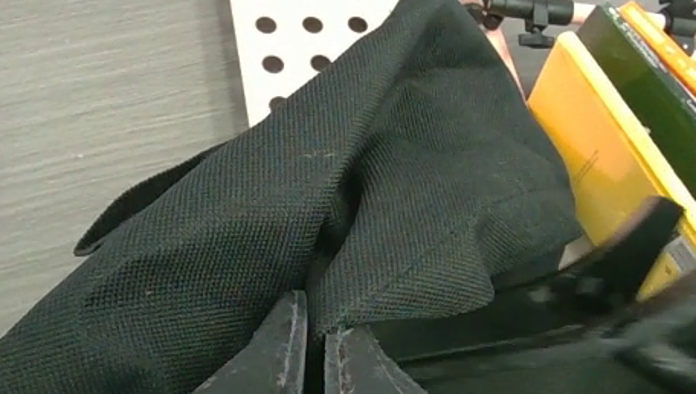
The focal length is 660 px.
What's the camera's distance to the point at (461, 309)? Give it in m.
Looks like 0.14 metres.
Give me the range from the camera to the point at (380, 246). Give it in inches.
5 inches, roughly.
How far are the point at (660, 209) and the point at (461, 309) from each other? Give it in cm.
I get 12 centimetres.
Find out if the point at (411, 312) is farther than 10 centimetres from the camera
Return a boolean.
True
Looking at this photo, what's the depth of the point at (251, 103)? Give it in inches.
Approximately 22 inches.
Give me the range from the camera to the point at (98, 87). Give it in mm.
That's 582 millimetres.
